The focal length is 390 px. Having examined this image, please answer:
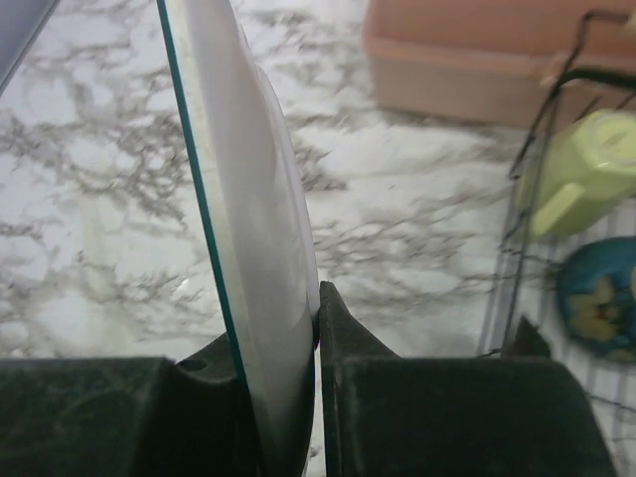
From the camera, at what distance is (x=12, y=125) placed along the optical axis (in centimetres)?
55.8

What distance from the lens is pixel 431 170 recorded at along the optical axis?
0.46m

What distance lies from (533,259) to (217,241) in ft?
1.40

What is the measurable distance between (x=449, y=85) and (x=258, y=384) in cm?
42.2

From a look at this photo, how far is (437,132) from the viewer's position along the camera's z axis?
0.48 m

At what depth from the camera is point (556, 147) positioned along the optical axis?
33.5 centimetres

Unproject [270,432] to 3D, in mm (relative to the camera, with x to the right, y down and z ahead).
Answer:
(-10, 38, 76)

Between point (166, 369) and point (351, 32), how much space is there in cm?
59.5

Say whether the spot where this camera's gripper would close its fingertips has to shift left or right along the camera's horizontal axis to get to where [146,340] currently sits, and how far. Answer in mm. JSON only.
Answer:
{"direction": "left", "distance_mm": 188}

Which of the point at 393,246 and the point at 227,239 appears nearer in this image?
the point at 227,239

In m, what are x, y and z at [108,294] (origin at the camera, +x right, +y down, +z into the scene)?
(-0.249, 0.064, 0.456)

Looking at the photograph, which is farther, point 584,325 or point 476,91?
point 476,91

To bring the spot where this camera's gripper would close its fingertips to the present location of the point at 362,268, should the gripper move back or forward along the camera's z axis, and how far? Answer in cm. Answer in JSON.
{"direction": "forward", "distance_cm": 28.4}

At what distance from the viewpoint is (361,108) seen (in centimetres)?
50.1

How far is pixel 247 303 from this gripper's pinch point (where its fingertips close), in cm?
7.8

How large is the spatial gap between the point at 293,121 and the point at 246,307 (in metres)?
0.47

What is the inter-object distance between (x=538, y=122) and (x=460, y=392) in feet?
1.28

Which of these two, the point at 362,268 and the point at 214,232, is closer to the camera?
the point at 214,232

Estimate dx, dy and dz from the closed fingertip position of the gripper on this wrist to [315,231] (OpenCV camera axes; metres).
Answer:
(0.000, -0.031, 0.304)

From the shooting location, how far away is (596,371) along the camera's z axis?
0.37 meters

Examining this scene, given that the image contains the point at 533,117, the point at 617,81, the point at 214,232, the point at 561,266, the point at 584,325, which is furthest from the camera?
the point at 533,117

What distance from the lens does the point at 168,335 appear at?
432 mm

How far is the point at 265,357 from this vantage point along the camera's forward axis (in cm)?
7.8

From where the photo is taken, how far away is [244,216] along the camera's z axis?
0.07 m

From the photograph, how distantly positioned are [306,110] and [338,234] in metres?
0.18

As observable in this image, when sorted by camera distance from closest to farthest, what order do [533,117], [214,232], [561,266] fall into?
[214,232], [561,266], [533,117]

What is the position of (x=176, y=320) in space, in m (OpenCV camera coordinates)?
(-0.162, 0.090, 0.436)
